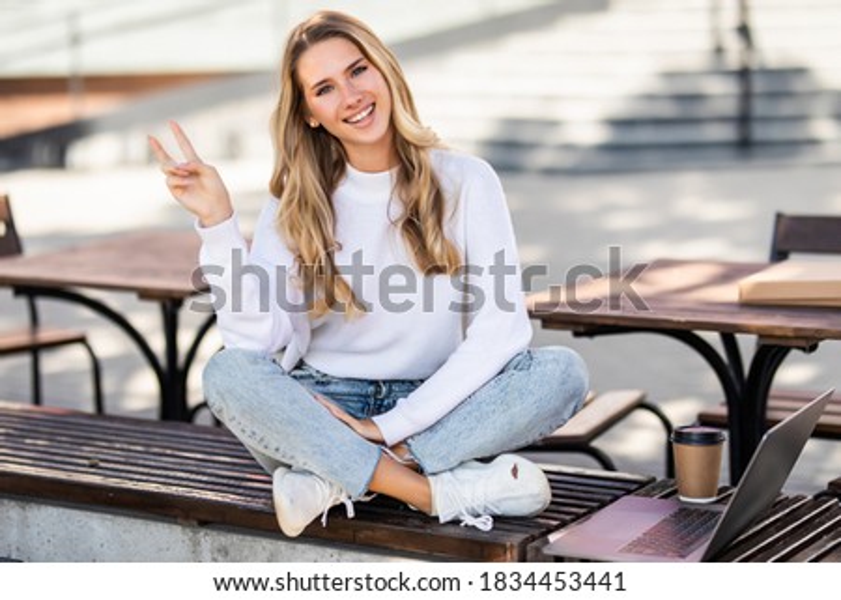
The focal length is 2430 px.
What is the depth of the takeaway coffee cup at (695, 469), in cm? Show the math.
Edge pixels: (698, 426), (698, 502)
Physical size ≈ 17.3 cm
Apparent size = 502 - 426 = 76 px
Depth = focal length · physical size / apparent size = 2430 · 17.3 / 76 = 553.1 cm
